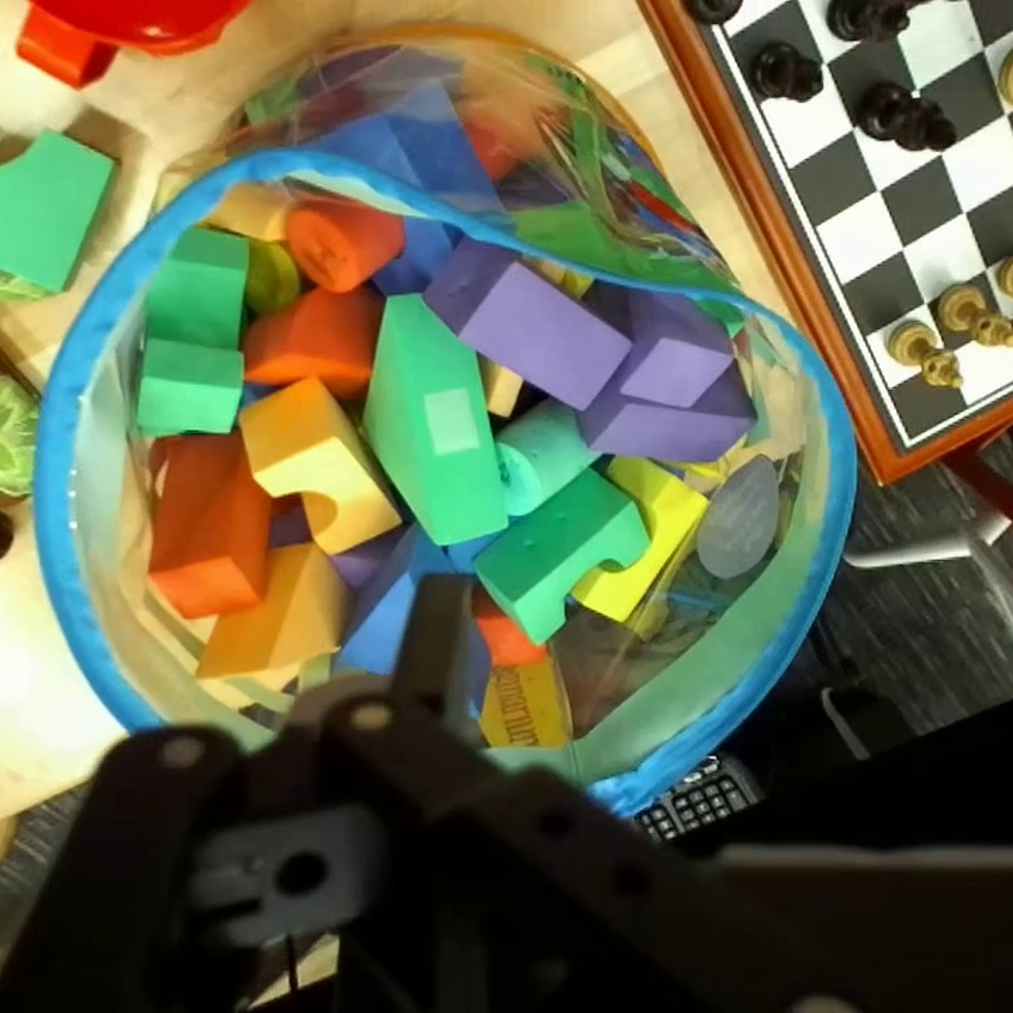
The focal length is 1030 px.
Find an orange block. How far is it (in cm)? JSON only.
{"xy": [210, 518], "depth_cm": 43.7}
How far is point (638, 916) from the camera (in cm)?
8.0
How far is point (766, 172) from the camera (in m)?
0.571
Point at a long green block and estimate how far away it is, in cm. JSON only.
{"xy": [10, 213], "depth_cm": 51.4}
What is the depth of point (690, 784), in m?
1.143
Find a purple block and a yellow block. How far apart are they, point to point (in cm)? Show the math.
Purple block: pixel (536, 332), depth ~ 40.2 cm
Yellow block: pixel (304, 448), depth ~ 41.5 cm
Difference across the image ~ 10.4 cm
Depth difference = 41.5 - 40.2 = 1.3 cm
Straight-line distance = sqrt(difference across the image**2 + depth difference**2) = sqrt(10.4**2 + 1.3**2) = 10.5 cm
